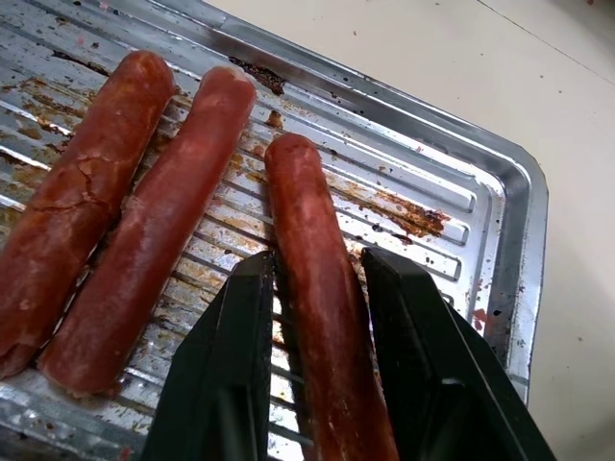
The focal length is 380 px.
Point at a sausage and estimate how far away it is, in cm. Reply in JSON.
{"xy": [322, 298], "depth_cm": 8.9}
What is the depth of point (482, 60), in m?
0.172
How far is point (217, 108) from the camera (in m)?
0.106
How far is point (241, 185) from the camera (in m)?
0.115
